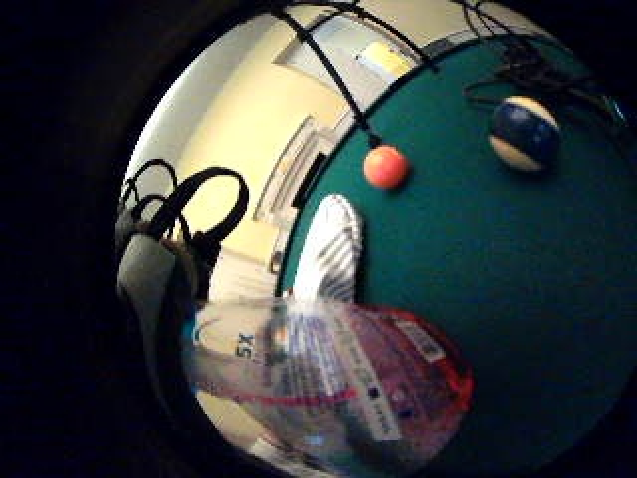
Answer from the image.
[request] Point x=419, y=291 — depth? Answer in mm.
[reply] 139 millimetres
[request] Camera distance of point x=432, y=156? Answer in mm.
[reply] 190 millimetres
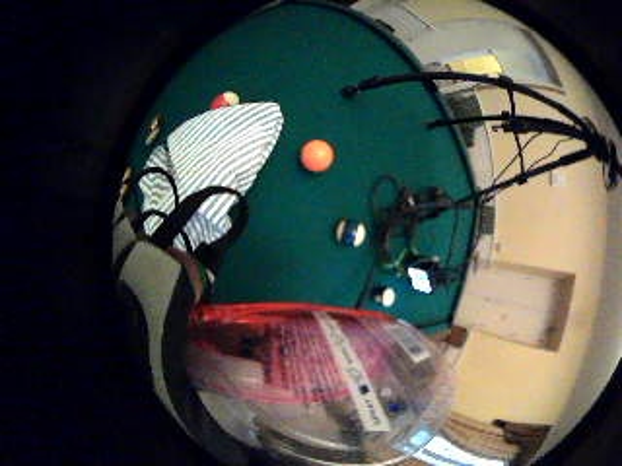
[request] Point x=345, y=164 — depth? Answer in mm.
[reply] 317 millimetres
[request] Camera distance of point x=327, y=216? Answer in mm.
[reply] 306 millimetres
